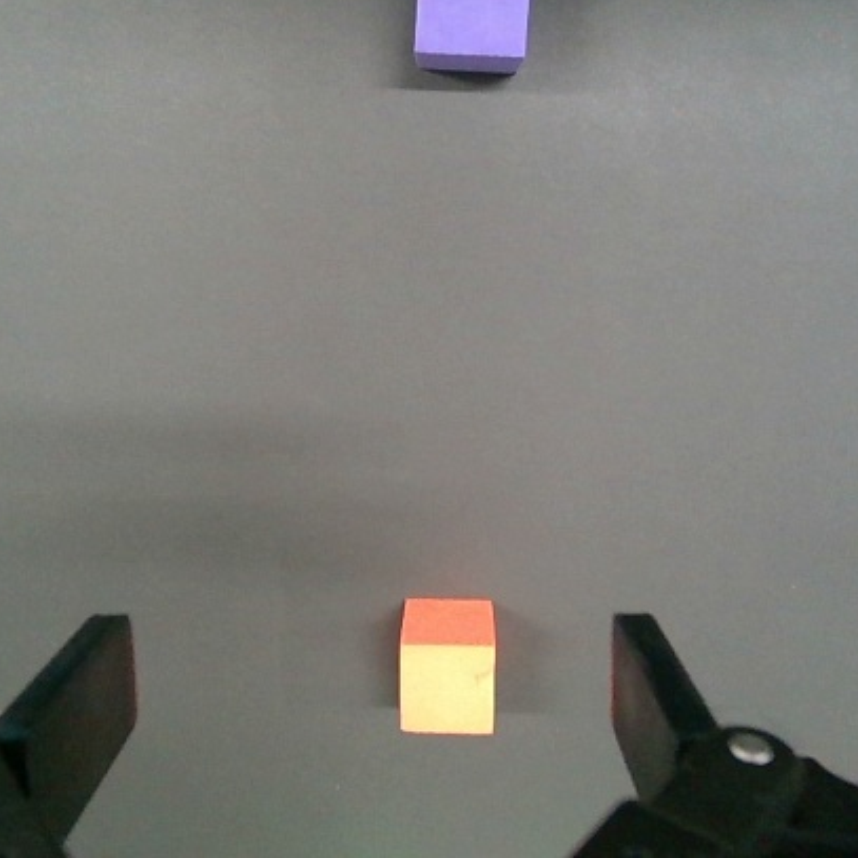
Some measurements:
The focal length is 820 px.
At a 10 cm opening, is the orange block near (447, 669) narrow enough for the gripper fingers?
yes
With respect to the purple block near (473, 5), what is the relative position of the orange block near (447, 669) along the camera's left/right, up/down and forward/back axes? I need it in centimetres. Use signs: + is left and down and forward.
[+1.0, +38.6, +7.0]
